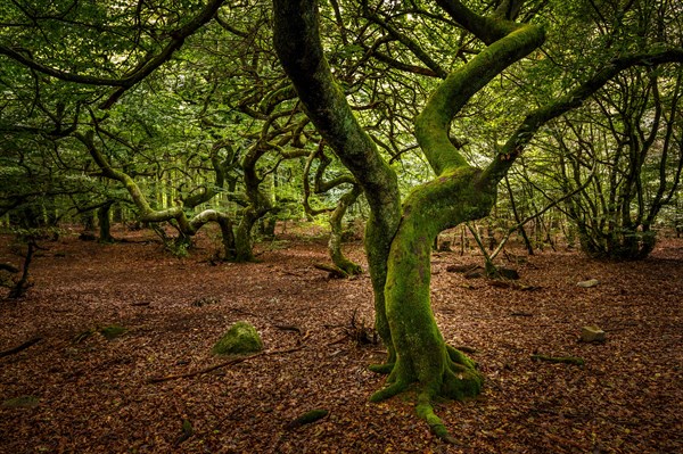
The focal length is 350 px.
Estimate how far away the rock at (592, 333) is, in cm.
500.4
